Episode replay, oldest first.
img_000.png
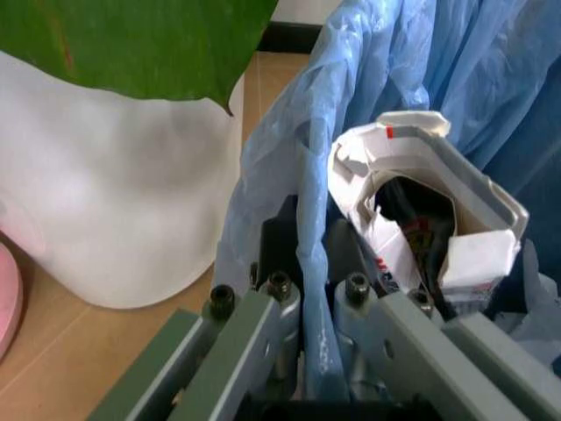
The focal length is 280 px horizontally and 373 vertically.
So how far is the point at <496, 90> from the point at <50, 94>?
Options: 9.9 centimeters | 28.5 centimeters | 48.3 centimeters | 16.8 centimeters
28.5 centimeters
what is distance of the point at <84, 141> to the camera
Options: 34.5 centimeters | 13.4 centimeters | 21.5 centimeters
21.5 centimeters
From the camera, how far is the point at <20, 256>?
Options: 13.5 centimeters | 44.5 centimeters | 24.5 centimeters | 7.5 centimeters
44.5 centimeters
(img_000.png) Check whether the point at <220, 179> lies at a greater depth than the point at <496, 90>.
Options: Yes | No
Yes
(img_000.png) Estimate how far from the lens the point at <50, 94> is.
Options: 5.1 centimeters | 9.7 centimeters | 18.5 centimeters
18.5 centimeters
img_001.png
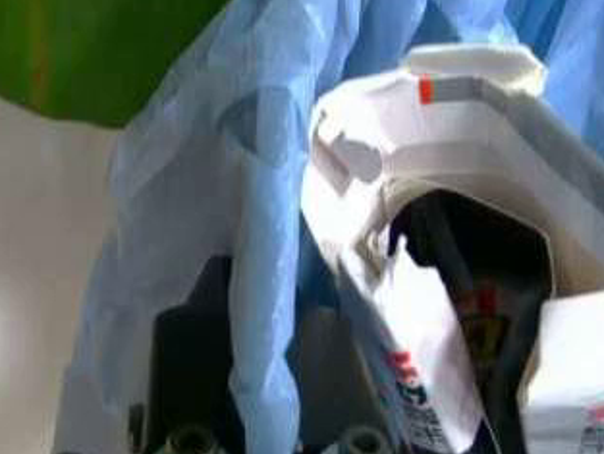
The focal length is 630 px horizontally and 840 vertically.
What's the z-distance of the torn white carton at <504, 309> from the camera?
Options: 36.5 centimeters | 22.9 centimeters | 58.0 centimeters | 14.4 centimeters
14.4 centimeters
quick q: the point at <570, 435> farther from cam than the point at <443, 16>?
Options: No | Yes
No
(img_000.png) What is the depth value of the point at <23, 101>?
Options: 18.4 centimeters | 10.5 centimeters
18.4 centimeters
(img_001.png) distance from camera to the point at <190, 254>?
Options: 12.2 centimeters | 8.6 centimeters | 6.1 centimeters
12.2 centimeters
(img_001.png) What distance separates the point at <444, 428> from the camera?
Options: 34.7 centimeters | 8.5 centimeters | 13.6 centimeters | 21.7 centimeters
13.6 centimeters
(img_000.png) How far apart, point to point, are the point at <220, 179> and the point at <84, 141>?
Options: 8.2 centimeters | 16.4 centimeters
16.4 centimeters
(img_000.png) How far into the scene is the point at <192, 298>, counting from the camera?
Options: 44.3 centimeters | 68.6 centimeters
44.3 centimeters
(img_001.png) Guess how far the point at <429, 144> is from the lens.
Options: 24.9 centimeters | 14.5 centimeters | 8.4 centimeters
14.5 centimeters
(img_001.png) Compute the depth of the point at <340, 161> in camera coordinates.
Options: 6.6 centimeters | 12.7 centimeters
12.7 centimeters
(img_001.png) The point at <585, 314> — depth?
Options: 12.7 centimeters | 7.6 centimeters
12.7 centimeters
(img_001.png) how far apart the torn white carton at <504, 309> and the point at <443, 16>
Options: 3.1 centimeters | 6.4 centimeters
6.4 centimeters
